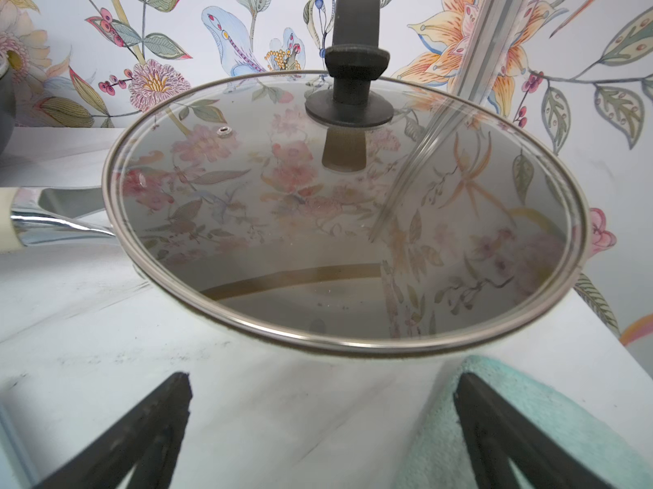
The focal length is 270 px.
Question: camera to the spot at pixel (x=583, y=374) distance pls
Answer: Depth: 19.2 centimeters.

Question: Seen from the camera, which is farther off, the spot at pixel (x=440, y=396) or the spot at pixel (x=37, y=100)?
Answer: The spot at pixel (x=37, y=100).

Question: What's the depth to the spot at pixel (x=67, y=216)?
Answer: Depth: 14.6 centimeters.

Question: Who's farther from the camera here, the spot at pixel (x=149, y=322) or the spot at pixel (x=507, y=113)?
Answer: Farther: the spot at pixel (x=507, y=113)

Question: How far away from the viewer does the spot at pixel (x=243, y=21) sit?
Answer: I'd say 36.1 centimeters.

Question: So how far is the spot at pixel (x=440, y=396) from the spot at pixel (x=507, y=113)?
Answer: My estimate is 37.6 centimeters.

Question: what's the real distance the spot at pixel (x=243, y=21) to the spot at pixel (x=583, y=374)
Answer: That's roughly 49.6 centimeters.

